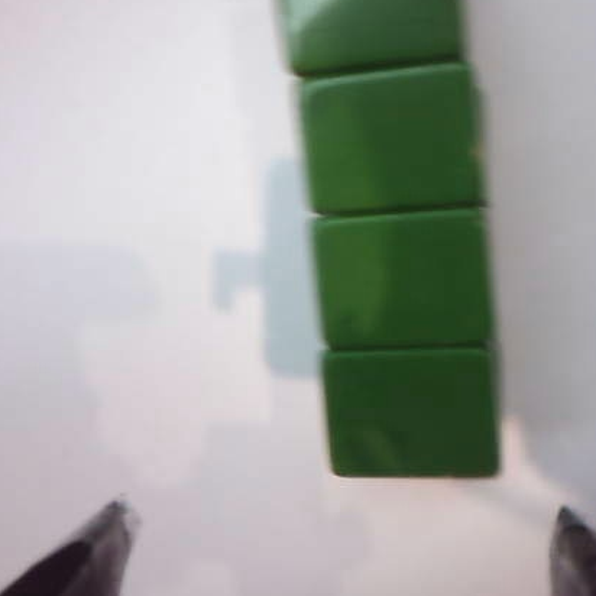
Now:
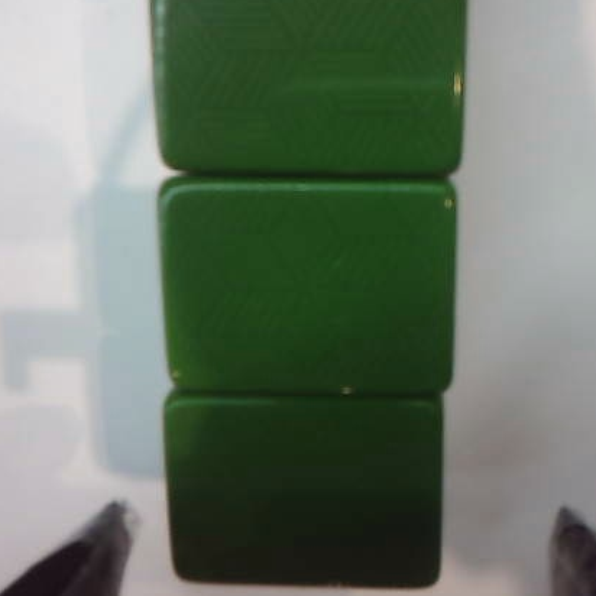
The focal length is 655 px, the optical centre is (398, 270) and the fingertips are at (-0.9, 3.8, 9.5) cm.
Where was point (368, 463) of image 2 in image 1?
[444, 391]
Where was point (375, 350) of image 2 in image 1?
[442, 316]
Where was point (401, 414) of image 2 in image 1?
[462, 357]
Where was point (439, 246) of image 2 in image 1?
[474, 249]
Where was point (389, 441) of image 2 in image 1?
[456, 376]
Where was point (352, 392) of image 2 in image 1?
[430, 344]
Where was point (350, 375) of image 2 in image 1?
[428, 332]
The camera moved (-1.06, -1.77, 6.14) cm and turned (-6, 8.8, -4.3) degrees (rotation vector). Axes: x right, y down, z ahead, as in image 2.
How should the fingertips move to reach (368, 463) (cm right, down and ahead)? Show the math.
In image 1: (444, 391)
Lens distortion: small
With the camera's turn undone = (444, 391) rotated by (6, -8.8, 4.3) degrees = (337, 321)
Disparity in y = 321 − 463 = -142 px
Pixels from centre = 321 − 270 = 51 px
Depth = (focal length × move down − pixels from centre × move ahead) / disparity = (655 × (-1.77) − 51 × 6.14) / (-142) = (-1159.35 − 313.14) / (-142) = -1472.49 / (-142) = 10.4 cm
Right of the camera = (x − centre x) × depth / focal length = (368 − 398) × 10.4 / 655 = -0.5 cm
Down from the camera = (y − centre y) × depth / focal length = (463 − 270) × 10.4 / 655 = 3.1 cm
From the fingertips = (right, down, depth) − fingertips = (-0.5, 3.1, 10.4) − (-0.9, 3.8, 9.5) = (0.4, -0.7, 0.9) cm
Between the fingers? maybe
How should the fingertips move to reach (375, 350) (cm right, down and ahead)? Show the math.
In image 1: (442, 316)
Lens distortion: small
With the camera's turn undone = (442, 316) rotated by (6, -8.8, 4.3) degrees = (340, 247)
Disparity in y = 247 − 350 = -103 px
Pixels from centre = 247 − 270 = -23 px
Depth = (focal length × move down − pixels from centre × move ahead) / disparity = (655 × (-1.77) − (-23) × 6.14) / (-103) = (-1159.35 − (-141.22)) / (-103) = -1018.13 / (-103) = 9.9 cm
Right of the camera = (x − centre x) × depth / focal length = (375 − 398) × 9.9 / 655 = -0.3 cm
Down from the camera = (y − centre y) × depth / focal length = (350 − 270) × 9.9 / 655 = 1.2 cm
From the fingertips = (right, down, depth) − fingertips = (-0.3, 1.2, 9.9) − (-0.9, 3.8, 9.5) = (0.6, -2.6, 0.4) cm
Between the fingers? no
